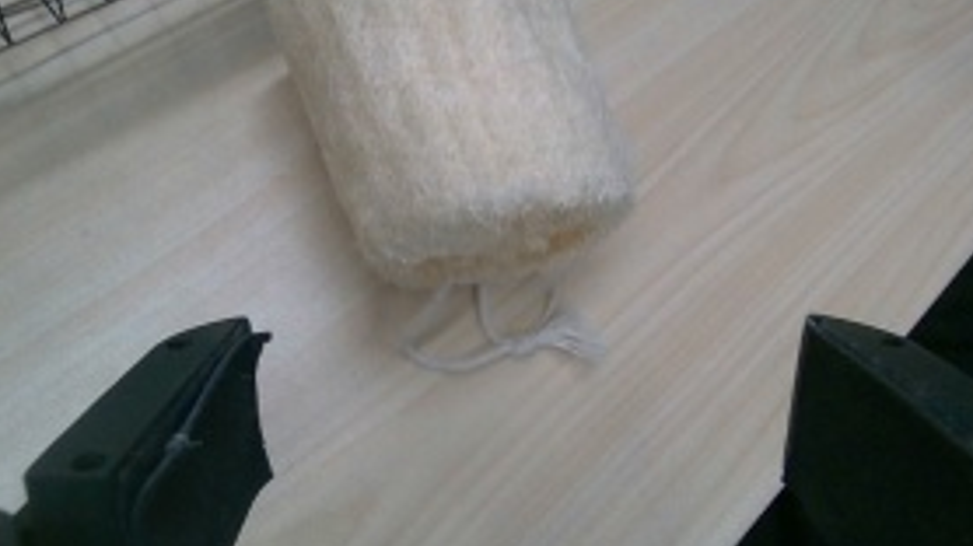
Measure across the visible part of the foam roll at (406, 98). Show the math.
True size ~ 5.9 cm
Opposite edges: (315, 132), (575, 36)
Size in pixels = sqrt((575 - 315)**2 + (132 - 36)**2) = 277 px
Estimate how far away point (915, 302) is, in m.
0.23
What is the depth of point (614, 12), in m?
0.24
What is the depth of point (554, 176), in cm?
14.6
